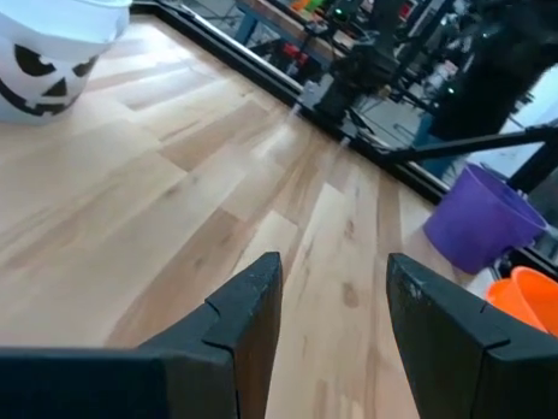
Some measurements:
A grasp on the purple basket located at (484, 222) requires a jaw opening of about 4.4 inches.
The camera sees the purple basket located at (484, 222) at a depth of 21.0 inches.
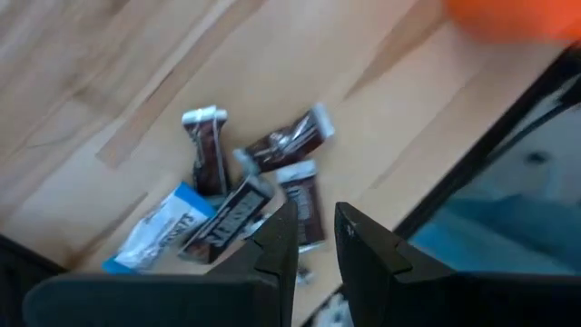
The camera sees the dark brown candy bar located at (249, 198) at a depth of 8.8 inches.
